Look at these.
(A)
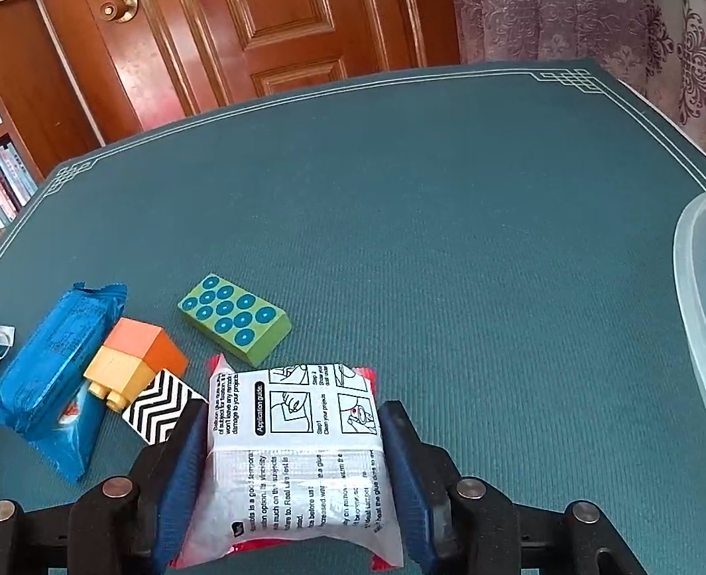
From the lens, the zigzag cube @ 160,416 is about 15 cm away.
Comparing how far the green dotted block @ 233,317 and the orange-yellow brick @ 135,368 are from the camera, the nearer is the orange-yellow brick.
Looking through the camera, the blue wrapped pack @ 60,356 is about 16 cm away.
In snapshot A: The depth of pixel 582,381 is 16 cm.
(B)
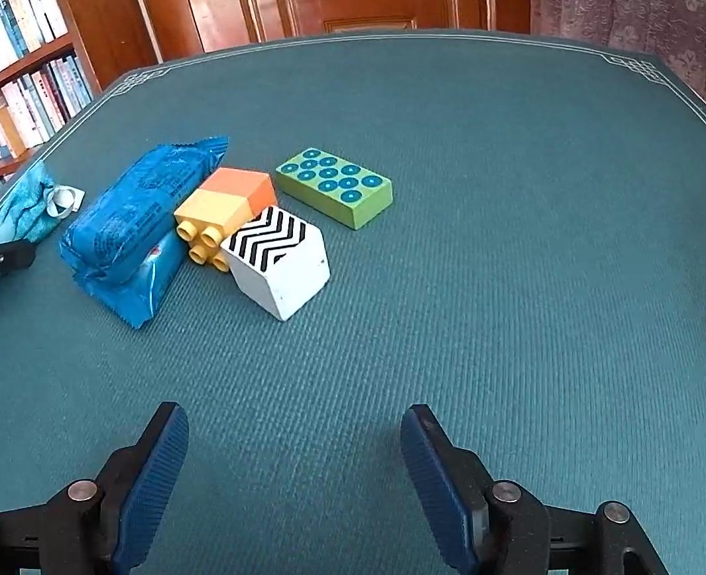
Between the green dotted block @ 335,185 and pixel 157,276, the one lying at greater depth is the green dotted block @ 335,185.
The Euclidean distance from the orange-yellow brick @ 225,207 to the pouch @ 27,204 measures 17 cm.
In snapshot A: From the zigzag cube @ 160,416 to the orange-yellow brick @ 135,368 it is 3 cm.
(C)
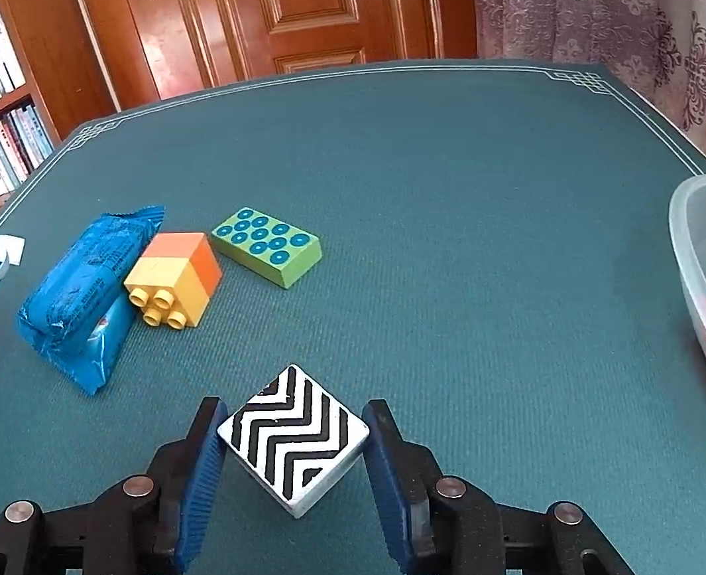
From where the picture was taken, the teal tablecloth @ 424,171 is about 27 cm away.
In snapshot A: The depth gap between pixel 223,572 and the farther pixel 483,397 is 4 cm.
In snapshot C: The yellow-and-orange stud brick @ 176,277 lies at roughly 18 cm from the camera.
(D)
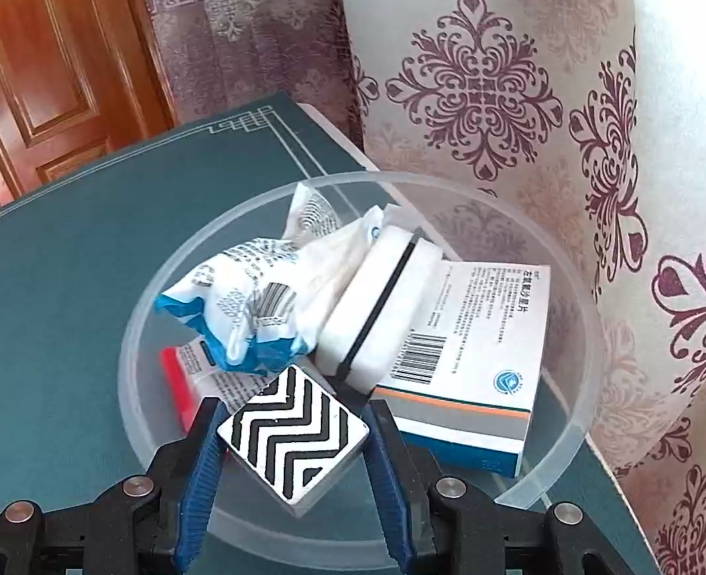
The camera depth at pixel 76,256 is 30 cm.
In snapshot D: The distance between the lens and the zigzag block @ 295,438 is 10 cm.
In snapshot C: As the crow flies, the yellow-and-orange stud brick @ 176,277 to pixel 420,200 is 15 cm.
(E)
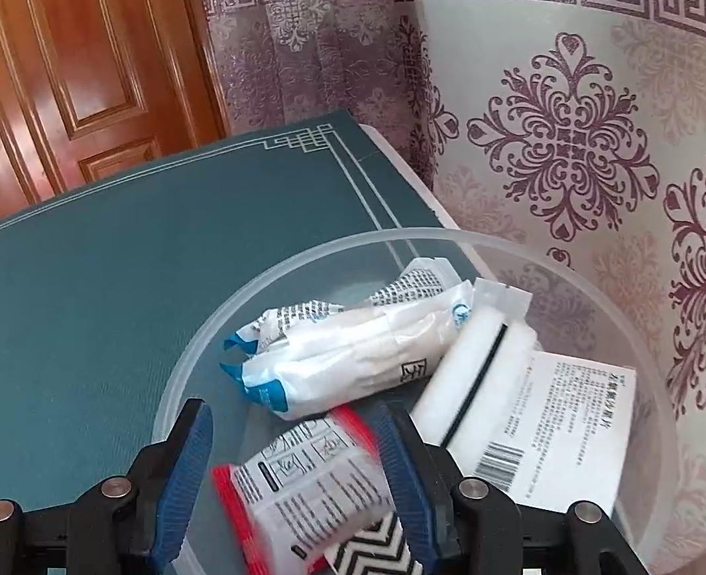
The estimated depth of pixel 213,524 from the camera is 13 cm.
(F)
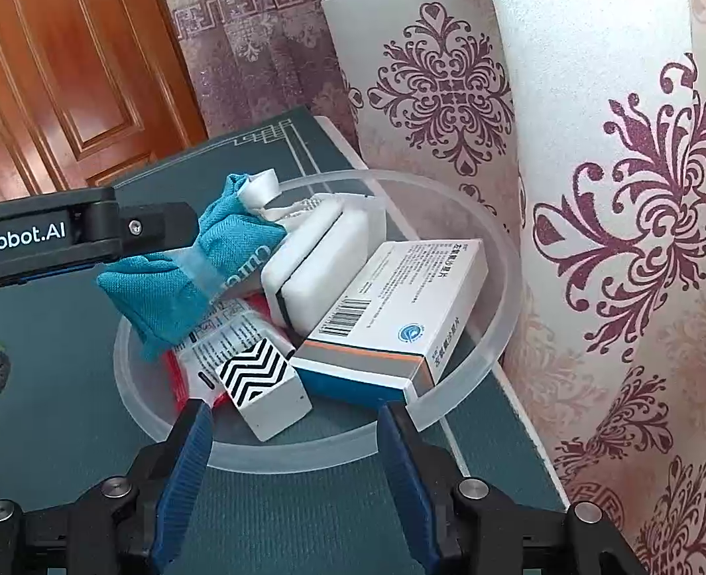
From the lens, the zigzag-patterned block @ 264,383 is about 17 cm away.
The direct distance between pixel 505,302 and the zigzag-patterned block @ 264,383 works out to 11 cm.
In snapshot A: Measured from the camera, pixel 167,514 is 6 cm away.
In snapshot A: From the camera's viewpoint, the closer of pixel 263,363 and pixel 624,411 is pixel 624,411.
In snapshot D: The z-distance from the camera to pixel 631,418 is 14 cm.
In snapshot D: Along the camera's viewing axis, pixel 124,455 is 16 cm out.
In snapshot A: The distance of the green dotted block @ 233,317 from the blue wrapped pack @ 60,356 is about 9 cm.
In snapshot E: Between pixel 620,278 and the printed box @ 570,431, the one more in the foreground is the printed box @ 570,431.
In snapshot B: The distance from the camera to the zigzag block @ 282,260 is 15 cm.
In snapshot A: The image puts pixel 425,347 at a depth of 19 cm.
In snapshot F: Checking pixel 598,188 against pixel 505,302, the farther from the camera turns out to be pixel 505,302.
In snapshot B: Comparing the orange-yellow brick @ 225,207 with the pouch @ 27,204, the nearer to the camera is the orange-yellow brick.
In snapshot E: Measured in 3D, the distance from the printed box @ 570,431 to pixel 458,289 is 8 cm.
